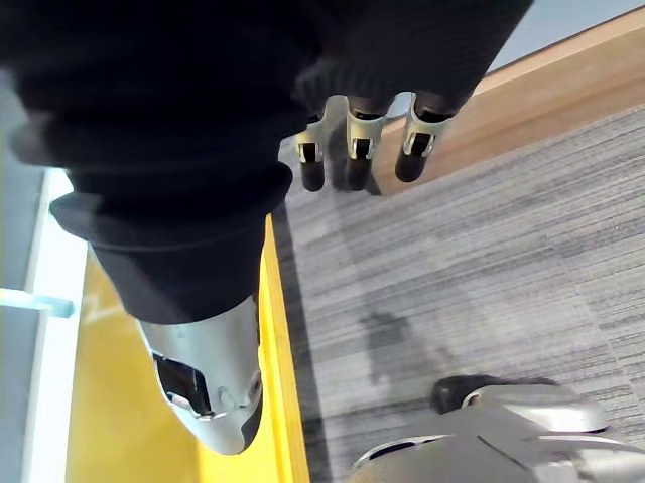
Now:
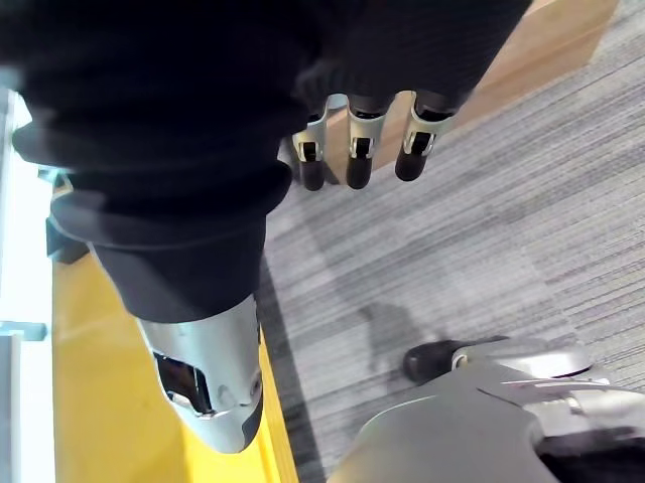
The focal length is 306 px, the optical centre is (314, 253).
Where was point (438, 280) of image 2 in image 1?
[479, 309]
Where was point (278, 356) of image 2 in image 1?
[300, 366]
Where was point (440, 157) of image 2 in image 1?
[494, 178]
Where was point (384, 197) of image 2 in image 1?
[427, 214]
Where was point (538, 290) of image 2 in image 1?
[591, 334]
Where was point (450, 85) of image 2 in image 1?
on the gripper
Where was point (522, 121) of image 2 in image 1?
[588, 149]
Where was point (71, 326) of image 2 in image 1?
[101, 306]
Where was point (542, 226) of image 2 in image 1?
[602, 265]
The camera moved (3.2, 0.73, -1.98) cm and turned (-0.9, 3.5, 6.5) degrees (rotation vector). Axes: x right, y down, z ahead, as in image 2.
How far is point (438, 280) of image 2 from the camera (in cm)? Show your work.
Match in image 1: (479, 309)
Lens distortion: small
With the camera's turn undone = (479, 309) rotated by (0.9, -3.5, -6.5) degrees = (460, 285)
Parallax in x = 460 − 438 = 22 px
Pixels from centre = 460 − 314 = 146 px
Depth = (focal length × move right − pixels from centre × move ahead) / parallax = (306 × 3.2 − 146 × (-1.98)) / 22 = (979.2 − (-289.08)) / 22 = 1268.28 / 22 = 57.6 cm
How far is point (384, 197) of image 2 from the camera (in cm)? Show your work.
Match in image 1: (427, 214)
Lens distortion: small
With the camera's turn undone = (427, 214) rotated by (0.9, -3.5, -6.5) degrees = (401, 199)
Parallax in x = 401 − 384 = 17 px
Pixels from centre = 401 − 314 = 87 px
Depth = (focal length × move right − pixels from centre × move ahead) / parallax = (306 × 3.2 − 87 × (-1.98)) / 17 = (979.2 − (-172.26)) / 17 = 1151.46 / 17 = 67.7 cm
